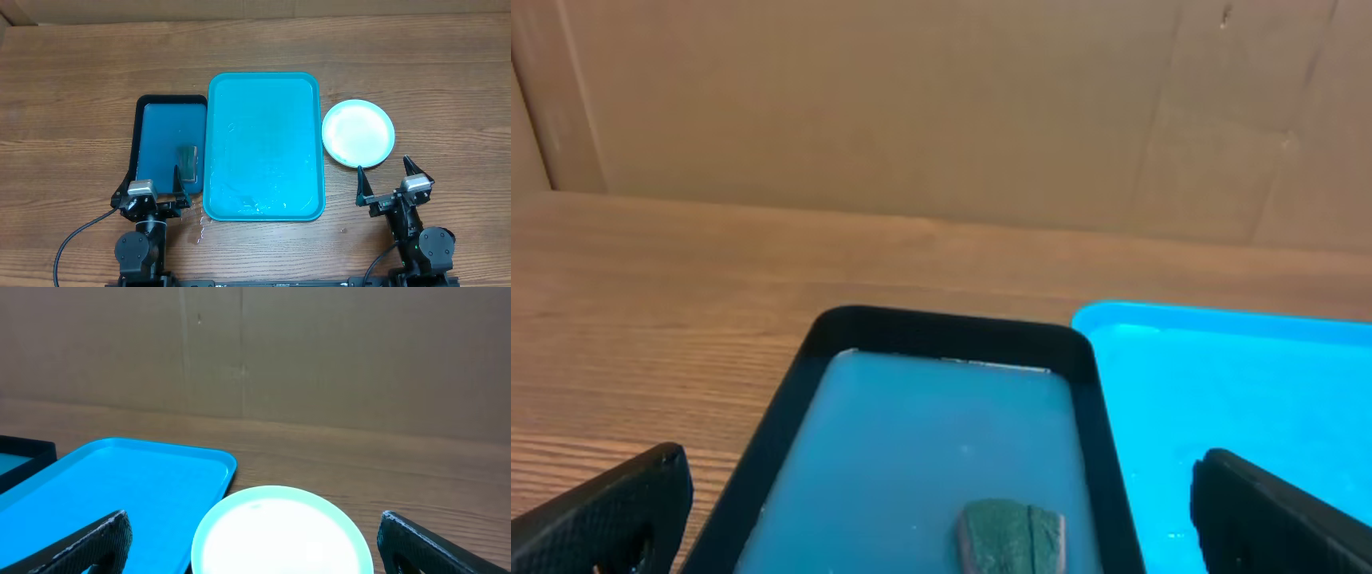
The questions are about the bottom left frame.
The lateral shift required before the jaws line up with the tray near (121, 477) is 216 mm left.
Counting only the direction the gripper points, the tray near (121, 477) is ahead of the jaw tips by 273 mm.
